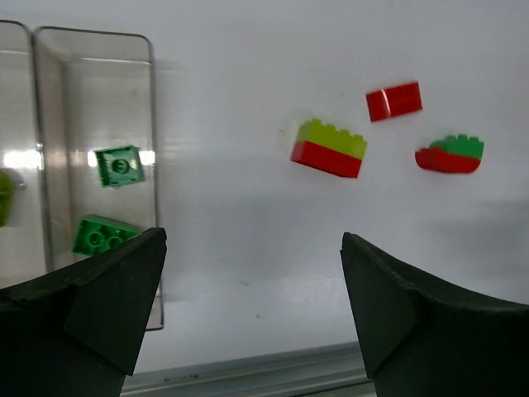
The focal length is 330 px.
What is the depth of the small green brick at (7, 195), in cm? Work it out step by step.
Physical size ≈ 3.9 cm
Edge pixels: (7, 174), (7, 221)
Size in the image = 221 − 174 = 47 px
Distance = focal length × physical size / size in the image = 330 × 3.9 / 47 = 27.4 cm
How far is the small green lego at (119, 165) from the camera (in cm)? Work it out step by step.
Physical size ≈ 3.5 cm
Edge pixels: (98, 170), (139, 162)
Size in the image = √((139 − 98)² + (170 − 162)²) = 42 px
Distance = focal length × physical size / size in the image = 330 × 3.5 / 42 = 27.5 cm
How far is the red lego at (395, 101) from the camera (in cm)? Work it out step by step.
Physical size ≈ 5.7 cm
Edge pixels: (368, 107), (420, 96)
Size in the image = √((420 − 368)² + (107 − 96)²) = 53 px
Distance = focal length × physical size / size in the image = 330 × 5.7 / 53 = 35.5 cm
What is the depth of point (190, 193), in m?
0.315
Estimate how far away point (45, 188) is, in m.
0.280
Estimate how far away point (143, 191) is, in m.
0.303
